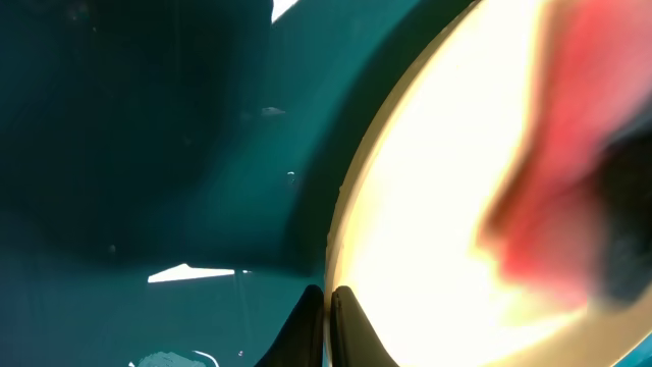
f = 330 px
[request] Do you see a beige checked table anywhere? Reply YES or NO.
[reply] NO
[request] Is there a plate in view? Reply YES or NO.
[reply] YES
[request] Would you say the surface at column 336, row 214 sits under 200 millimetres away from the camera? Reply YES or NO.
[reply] YES
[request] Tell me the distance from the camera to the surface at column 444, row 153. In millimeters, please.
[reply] 103 millimetres
